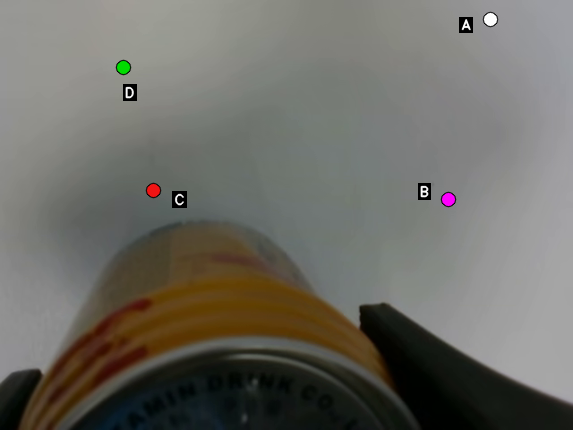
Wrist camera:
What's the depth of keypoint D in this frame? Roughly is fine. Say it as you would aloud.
sixteen centimetres
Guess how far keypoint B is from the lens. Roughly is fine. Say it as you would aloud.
sixteen centimetres
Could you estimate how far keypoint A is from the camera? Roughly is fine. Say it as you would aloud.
seventeen centimetres
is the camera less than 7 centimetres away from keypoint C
no
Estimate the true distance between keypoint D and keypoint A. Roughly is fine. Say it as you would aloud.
eleven centimetres
